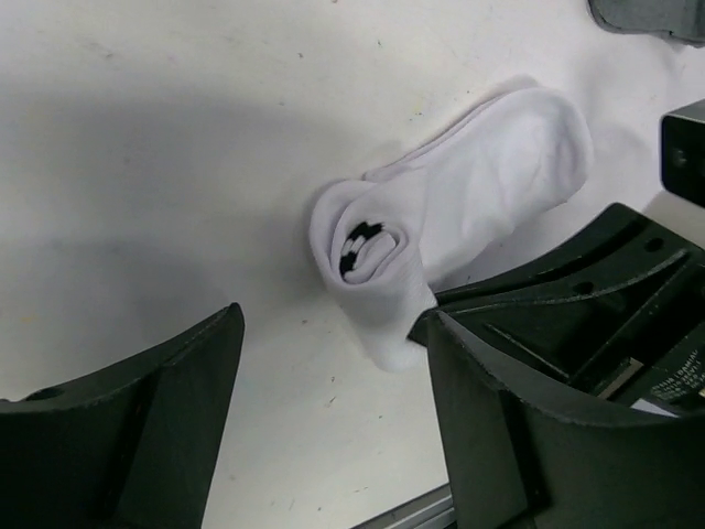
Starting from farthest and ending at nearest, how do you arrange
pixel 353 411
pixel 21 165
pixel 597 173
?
pixel 597 173 → pixel 353 411 → pixel 21 165

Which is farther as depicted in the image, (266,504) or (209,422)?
(266,504)

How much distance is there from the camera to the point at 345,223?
17.6cm

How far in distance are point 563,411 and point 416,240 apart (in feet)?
0.406

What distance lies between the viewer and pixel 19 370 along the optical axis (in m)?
0.129

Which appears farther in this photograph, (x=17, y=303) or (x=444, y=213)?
(x=444, y=213)

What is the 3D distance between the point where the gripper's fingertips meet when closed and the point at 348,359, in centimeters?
7.7

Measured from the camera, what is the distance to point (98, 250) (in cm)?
13.0

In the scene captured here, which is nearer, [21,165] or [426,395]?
[21,165]

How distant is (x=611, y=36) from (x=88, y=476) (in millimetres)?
328

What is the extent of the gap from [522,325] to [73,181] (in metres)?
0.182

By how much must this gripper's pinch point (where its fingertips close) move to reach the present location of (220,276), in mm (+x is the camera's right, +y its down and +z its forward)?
(-42, -14, 9)

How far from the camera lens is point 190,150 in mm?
136

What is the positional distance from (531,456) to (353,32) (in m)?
0.148

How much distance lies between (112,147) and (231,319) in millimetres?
60

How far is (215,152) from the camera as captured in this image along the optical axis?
14.1 centimetres

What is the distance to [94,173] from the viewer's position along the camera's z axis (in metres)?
0.122

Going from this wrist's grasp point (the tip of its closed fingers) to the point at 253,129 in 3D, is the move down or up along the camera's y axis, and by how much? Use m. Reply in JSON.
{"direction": "up", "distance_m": 0.064}

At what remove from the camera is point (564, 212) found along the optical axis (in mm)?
307

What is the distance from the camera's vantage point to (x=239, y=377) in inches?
7.13

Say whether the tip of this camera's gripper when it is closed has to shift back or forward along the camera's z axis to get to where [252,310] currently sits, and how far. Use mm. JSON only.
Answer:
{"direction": "forward", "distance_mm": 24}

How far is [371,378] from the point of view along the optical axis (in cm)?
23.8

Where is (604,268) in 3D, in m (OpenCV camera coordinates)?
(0.112, 0.000, 0.190)

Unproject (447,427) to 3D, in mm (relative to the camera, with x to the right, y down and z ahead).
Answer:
(27, 44, 119)

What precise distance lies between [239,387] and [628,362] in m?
0.171

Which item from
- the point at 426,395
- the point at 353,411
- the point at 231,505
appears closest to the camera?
the point at 231,505

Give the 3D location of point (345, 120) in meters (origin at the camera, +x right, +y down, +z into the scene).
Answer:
(-0.002, -0.057, 0.167)
